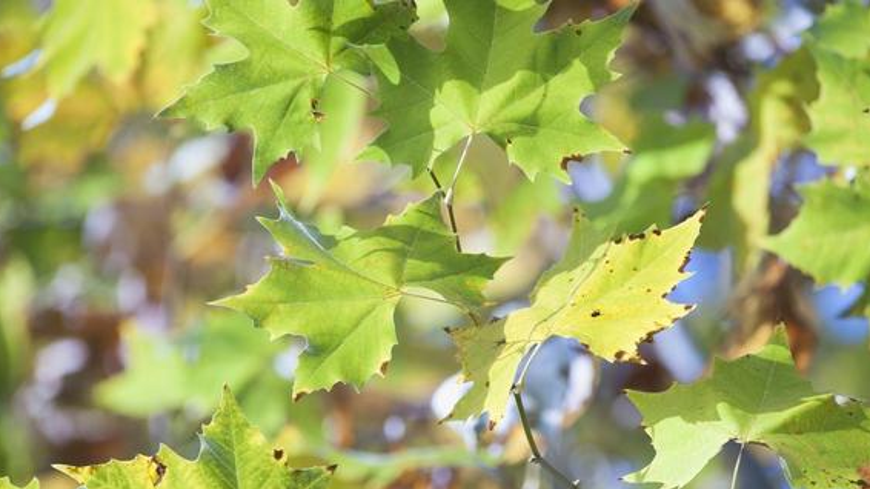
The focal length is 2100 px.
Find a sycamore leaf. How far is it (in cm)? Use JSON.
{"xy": [357, 289], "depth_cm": 106.8}
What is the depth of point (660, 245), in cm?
101.3
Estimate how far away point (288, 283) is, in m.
1.058
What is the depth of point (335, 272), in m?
1.061
